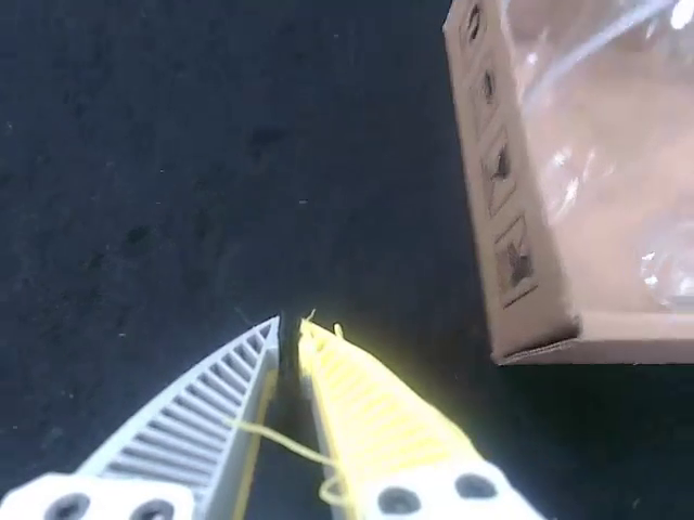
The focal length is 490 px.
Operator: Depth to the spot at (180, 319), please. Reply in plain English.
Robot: Along the camera's viewing axis, the spot at (180, 319) is 6.4 inches out.
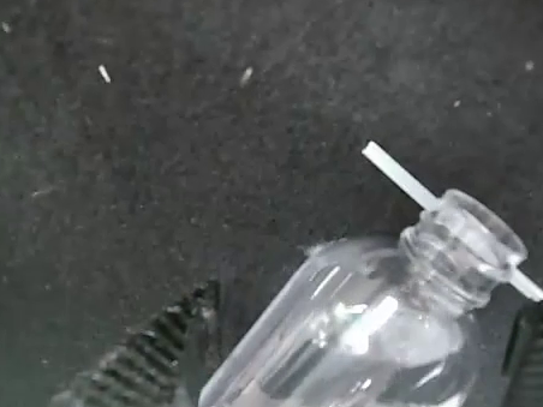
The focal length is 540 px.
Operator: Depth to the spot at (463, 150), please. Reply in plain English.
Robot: Along the camera's viewing axis, the spot at (463, 150) is 4.6 inches out.
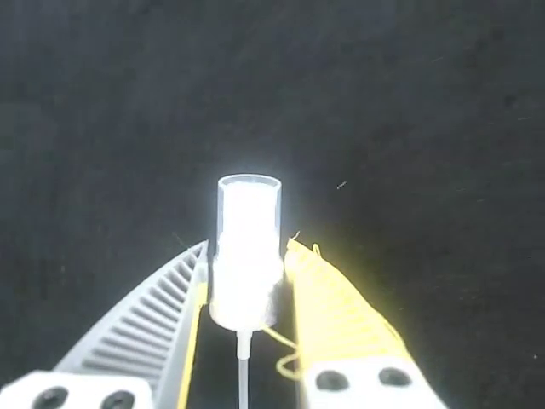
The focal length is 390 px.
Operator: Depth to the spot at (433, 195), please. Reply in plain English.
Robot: Along the camera's viewing axis, the spot at (433, 195) is 5.5 inches out.
